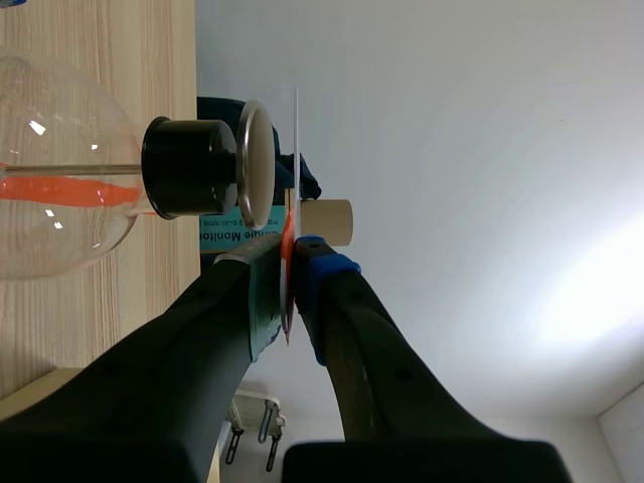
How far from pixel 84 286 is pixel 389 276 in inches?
47.95

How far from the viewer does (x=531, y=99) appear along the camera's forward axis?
92.0cm

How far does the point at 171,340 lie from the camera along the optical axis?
0.07 metres

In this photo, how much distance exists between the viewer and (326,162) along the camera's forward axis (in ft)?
3.47

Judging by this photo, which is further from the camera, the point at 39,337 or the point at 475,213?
the point at 475,213

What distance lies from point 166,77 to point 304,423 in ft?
8.12

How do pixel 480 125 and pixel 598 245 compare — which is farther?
pixel 598 245

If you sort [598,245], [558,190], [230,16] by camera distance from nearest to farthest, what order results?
[230,16]
[558,190]
[598,245]

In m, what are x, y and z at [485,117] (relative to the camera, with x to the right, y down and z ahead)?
(0.384, -0.298, 0.956)

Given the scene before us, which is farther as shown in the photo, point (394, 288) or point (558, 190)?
point (394, 288)

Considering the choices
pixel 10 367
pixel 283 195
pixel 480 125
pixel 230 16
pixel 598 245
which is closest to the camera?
pixel 10 367

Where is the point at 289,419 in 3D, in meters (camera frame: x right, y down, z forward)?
(-0.250, 1.152, 2.510)

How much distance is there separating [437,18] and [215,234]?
0.63m

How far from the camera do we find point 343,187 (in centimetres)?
112.2

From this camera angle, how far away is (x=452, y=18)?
2.623ft

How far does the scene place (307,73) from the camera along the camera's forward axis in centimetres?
88.2

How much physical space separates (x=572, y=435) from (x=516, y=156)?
6.877 feet

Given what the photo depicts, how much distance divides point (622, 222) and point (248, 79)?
3.842ft

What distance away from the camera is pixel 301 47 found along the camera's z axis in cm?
84.0

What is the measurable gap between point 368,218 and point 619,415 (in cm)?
205.2

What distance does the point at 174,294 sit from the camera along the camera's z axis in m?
0.43

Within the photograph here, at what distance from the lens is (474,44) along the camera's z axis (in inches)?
32.88

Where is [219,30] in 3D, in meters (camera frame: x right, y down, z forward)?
(-0.225, -0.434, 0.811)
